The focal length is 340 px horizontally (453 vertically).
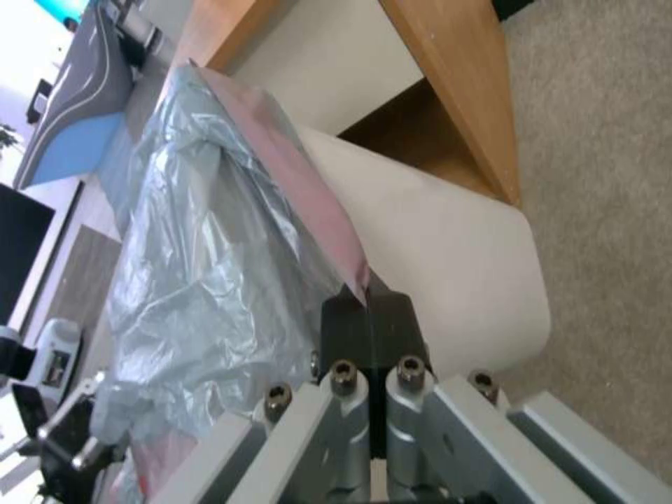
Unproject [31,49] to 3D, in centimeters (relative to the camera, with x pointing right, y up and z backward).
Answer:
(-393.7, 198.2, -438.1)

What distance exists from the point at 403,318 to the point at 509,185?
47.1 cm

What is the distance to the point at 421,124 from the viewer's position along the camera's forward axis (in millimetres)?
662

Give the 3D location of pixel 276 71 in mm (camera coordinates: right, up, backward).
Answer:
(-70, 160, -398)

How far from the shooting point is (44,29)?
4419 mm

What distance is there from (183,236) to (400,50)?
0.281 m

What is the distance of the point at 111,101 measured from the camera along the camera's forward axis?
489.5 cm

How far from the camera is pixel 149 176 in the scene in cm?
17.8

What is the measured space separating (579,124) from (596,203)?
0.112 meters

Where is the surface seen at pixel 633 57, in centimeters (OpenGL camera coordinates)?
(44.5, 22.2, -51.0)

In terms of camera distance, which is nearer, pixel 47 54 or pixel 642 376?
pixel 642 376

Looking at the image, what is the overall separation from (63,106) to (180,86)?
19.538 feet

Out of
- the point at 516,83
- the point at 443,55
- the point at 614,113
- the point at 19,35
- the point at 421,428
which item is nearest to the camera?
the point at 421,428

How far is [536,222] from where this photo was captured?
529 millimetres

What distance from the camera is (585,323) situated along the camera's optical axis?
44.7cm

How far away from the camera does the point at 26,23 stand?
4287mm

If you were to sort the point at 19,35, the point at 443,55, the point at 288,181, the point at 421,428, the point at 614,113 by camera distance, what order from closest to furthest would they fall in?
1. the point at 421,428
2. the point at 288,181
3. the point at 443,55
4. the point at 614,113
5. the point at 19,35

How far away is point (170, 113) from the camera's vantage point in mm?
176

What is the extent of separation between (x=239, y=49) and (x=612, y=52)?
566 mm

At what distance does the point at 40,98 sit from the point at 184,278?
6.102m

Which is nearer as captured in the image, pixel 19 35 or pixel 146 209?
pixel 146 209

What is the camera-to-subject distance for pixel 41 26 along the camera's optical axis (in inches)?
172.86

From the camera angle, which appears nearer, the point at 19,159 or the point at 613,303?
the point at 613,303
